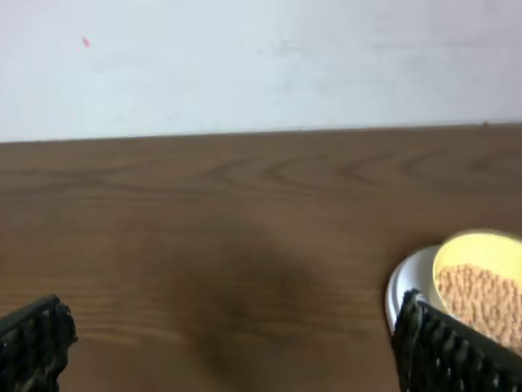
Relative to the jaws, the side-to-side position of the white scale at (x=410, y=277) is eighteen centimetres to the right.
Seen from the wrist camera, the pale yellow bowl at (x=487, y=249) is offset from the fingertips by twenty-four centimetres to the right.
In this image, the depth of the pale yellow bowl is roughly thirty-four centimetres.
